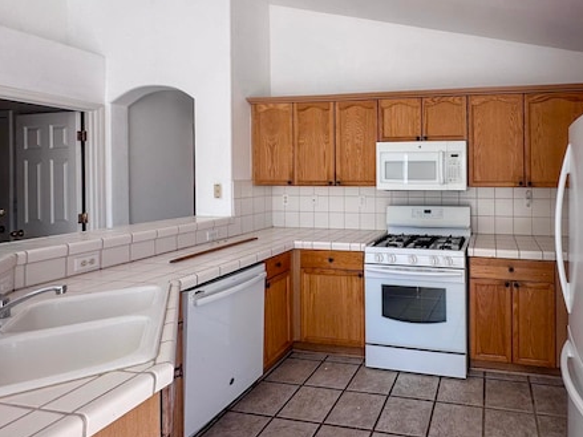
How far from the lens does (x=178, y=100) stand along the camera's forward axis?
4.68 metres

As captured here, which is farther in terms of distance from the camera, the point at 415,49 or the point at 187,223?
the point at 415,49

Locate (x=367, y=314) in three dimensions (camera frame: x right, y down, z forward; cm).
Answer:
(54, 67, 327)

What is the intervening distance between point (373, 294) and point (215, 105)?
1828 millimetres

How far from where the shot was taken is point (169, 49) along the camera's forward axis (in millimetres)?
3627

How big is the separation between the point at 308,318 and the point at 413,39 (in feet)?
7.87

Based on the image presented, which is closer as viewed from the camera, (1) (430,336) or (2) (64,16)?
(1) (430,336)

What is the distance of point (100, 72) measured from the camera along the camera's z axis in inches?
150

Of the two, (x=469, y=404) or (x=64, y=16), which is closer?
(x=469, y=404)

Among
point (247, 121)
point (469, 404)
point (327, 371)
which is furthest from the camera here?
point (247, 121)

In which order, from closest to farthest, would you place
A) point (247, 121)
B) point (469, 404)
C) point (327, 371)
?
point (469, 404)
point (327, 371)
point (247, 121)

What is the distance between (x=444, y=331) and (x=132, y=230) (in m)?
2.09

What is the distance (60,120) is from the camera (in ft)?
12.8

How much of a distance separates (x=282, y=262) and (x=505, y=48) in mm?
2393

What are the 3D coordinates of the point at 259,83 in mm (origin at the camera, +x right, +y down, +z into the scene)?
(-268, -1163, 3993)

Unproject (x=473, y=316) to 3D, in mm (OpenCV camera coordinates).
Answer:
(1232, 663, 3109)

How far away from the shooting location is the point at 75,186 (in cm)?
390

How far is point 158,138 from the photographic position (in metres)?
4.55

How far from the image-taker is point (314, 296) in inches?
137

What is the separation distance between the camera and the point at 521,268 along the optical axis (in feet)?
9.80

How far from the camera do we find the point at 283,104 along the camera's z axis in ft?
12.5

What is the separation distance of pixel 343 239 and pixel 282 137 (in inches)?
39.8

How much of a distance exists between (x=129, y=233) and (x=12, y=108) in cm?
237
